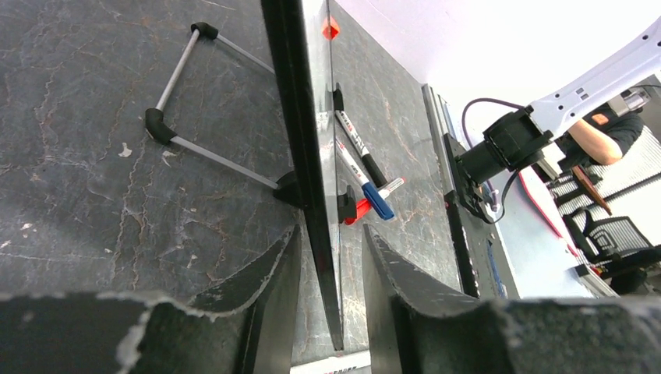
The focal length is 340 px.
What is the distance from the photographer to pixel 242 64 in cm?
33.2

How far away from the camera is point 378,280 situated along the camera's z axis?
9.1 cm

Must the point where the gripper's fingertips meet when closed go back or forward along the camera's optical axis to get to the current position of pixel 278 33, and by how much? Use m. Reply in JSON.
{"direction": "back", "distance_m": 0.081}

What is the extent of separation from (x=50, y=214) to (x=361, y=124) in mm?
345

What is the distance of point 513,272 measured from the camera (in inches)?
20.67

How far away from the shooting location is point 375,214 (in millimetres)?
348

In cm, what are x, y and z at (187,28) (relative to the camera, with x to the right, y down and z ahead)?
(-13.5, -14.5, 30.3)

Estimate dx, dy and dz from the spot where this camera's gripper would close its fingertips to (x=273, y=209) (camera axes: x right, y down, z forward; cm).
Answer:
(-4.5, -0.2, 10.8)

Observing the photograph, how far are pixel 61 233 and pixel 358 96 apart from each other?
0.400 metres

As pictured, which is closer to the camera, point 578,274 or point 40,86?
point 40,86

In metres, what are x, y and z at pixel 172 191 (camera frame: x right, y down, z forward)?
(-0.101, 0.002, 0.208)

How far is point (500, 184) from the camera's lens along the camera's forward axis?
2.310 ft

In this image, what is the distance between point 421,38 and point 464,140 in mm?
247

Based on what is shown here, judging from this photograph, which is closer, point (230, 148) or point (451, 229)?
point (230, 148)

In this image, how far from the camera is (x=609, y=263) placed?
9.805 feet

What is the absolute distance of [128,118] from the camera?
0.214m

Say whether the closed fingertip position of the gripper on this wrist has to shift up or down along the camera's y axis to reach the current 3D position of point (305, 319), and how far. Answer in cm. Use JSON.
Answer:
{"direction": "down", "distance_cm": 6.8}

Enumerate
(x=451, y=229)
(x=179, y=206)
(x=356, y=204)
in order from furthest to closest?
(x=451, y=229) > (x=356, y=204) > (x=179, y=206)

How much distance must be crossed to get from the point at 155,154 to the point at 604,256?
3.837 meters

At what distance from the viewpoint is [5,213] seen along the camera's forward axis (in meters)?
0.148

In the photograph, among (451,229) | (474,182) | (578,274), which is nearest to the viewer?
(451,229)

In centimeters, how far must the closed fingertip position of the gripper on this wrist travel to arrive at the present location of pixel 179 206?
11.0

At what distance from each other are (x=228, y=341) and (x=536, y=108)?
1.873 feet

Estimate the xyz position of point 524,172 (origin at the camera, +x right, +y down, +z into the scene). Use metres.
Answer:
(0.544, -0.047, 0.972)

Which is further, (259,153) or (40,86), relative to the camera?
(259,153)

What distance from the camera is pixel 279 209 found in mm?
262

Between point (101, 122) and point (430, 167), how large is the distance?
440 mm
